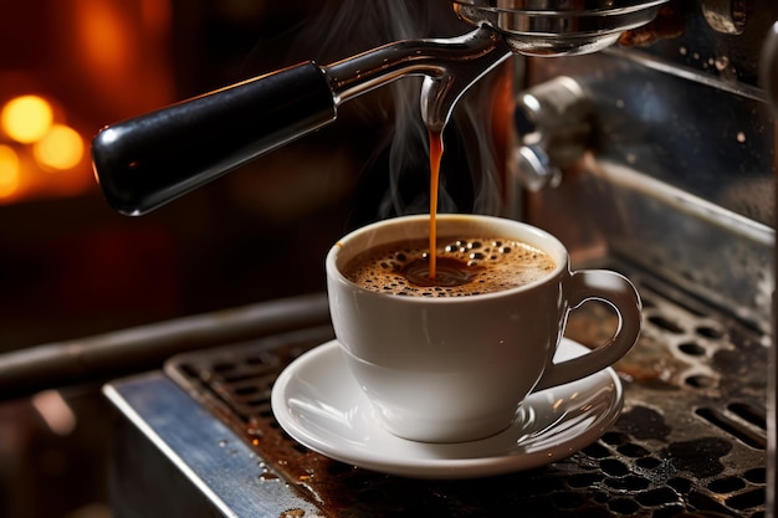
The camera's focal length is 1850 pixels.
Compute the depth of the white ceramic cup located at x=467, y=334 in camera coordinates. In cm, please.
I'd estimate 63.5 centimetres.
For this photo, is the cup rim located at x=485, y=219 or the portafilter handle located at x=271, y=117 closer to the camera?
That would be the portafilter handle.
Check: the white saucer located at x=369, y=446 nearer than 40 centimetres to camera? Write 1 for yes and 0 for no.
0
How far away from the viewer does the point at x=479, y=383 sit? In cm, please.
Somewhere near 64.5 centimetres.
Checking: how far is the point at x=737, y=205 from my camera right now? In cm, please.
That's 74.7 centimetres.
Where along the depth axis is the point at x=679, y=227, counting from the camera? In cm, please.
80.9 centimetres, roughly.
